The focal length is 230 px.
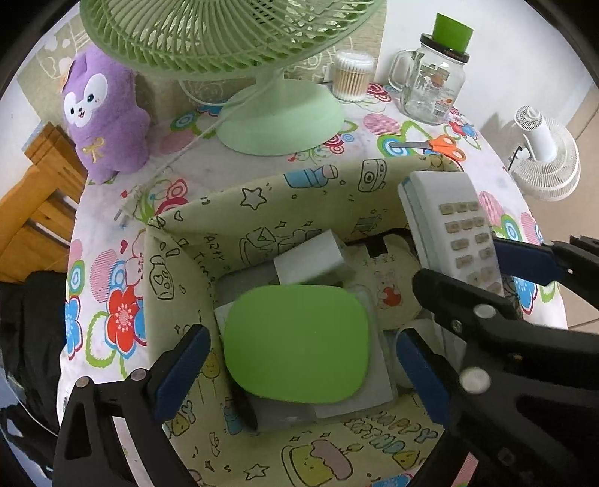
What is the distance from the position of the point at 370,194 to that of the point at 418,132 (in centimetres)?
23.8

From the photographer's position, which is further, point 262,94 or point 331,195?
point 262,94

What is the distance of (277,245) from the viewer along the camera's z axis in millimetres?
152

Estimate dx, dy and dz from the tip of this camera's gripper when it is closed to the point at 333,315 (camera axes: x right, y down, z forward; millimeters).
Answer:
(19, -3, 2)

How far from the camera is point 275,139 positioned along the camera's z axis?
9.36 inches

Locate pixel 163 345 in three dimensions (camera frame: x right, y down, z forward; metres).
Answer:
(-0.066, 0.040, 0.090)

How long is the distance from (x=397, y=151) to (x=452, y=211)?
0.662 ft

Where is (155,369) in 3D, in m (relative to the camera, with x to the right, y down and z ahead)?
(-0.056, 0.042, 0.068)

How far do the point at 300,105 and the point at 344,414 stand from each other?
324 millimetres

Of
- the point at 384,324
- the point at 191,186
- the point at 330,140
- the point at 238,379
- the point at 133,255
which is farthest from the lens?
the point at 330,140

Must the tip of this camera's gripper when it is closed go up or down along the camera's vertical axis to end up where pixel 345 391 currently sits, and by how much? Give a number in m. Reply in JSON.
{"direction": "down", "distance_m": 0.042}

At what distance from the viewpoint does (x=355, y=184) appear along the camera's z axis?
11.9 centimetres

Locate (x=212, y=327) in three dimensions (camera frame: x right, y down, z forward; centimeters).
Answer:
(-6.2, 4.6, 14.7)

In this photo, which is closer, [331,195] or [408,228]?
[331,195]

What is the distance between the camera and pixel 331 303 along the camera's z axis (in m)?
0.135

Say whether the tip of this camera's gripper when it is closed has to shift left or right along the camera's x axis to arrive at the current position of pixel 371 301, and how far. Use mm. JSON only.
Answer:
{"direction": "right", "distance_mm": 44}

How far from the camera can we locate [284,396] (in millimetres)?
122

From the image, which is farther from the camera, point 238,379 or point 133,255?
point 133,255

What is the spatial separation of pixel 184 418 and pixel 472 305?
5.18 inches

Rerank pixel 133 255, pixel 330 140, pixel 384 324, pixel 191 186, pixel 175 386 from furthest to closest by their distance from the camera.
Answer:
pixel 330 140, pixel 191 186, pixel 133 255, pixel 384 324, pixel 175 386

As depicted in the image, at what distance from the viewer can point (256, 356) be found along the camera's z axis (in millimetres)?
131

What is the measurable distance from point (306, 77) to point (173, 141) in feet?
0.786

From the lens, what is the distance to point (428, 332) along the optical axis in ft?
0.433

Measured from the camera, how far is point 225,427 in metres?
0.110

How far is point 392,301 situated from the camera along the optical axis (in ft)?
0.556

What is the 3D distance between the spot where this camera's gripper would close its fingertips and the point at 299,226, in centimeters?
5.8

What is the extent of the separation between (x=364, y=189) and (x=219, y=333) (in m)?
0.137
